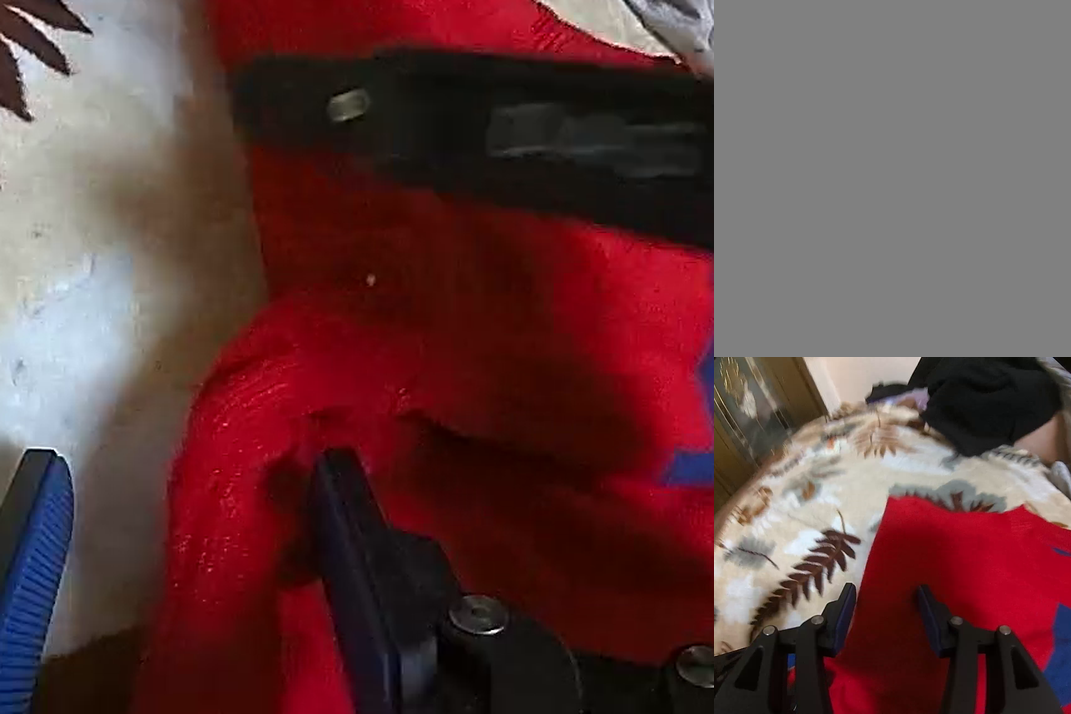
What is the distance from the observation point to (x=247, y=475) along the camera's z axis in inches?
5.07

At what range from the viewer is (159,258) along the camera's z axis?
0.506 ft

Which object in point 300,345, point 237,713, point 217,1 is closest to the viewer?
point 237,713

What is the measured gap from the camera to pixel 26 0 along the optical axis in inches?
6.31

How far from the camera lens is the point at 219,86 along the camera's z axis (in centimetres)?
18.7

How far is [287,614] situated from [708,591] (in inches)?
3.82

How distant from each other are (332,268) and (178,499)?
0.188 ft

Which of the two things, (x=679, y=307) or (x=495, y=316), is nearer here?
(x=495, y=316)

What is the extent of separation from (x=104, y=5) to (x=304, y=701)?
6.62 inches

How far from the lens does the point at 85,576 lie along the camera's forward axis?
4.67 inches

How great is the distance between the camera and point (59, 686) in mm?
108

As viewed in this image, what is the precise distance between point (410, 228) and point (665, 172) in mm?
84

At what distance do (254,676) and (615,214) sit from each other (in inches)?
3.52

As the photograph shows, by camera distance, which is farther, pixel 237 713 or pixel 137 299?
pixel 137 299

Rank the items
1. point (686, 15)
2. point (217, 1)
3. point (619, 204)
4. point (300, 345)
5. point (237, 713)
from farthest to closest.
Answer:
point (686, 15) → point (217, 1) → point (300, 345) → point (237, 713) → point (619, 204)

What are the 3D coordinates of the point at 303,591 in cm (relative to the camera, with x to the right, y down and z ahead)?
(-0.8, 4.1, 13.0)

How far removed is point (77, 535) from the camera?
0.395ft

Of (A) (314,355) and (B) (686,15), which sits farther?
(B) (686,15)

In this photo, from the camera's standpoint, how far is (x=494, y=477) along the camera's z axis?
161 mm

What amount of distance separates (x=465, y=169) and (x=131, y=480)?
0.265ft

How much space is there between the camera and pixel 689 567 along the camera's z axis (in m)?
0.16

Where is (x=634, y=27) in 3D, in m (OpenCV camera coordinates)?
(0.160, -0.172, 0.378)

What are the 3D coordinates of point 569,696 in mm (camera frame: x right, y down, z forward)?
(23, 34, 71)
